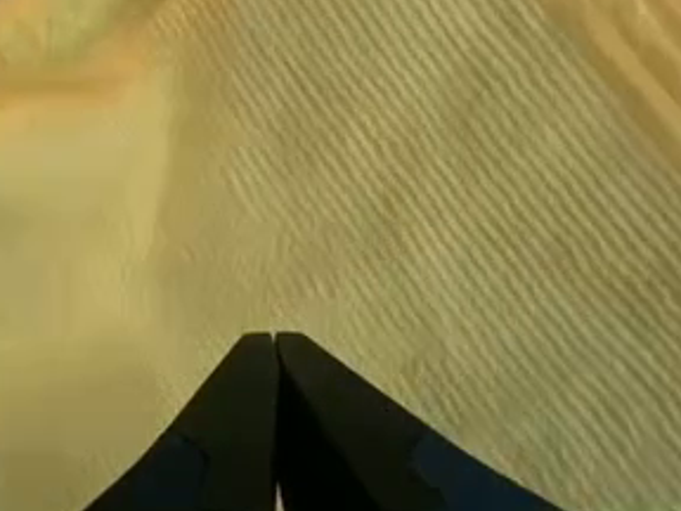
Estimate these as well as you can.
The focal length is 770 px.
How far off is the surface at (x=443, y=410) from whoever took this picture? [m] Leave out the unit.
0.137

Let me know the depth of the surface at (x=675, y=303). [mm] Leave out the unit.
135

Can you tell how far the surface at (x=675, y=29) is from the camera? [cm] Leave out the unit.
13.9

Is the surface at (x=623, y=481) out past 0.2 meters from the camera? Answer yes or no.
No

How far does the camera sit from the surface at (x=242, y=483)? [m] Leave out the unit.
0.064

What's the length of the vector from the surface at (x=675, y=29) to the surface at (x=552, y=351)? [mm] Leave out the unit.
58

